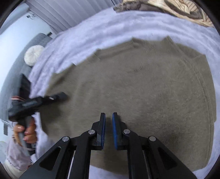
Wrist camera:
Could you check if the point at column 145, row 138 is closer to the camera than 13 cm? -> yes
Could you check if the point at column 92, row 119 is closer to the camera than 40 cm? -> yes
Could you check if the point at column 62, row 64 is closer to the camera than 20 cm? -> no
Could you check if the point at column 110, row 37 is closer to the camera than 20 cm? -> no
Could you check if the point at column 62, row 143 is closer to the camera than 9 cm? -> yes
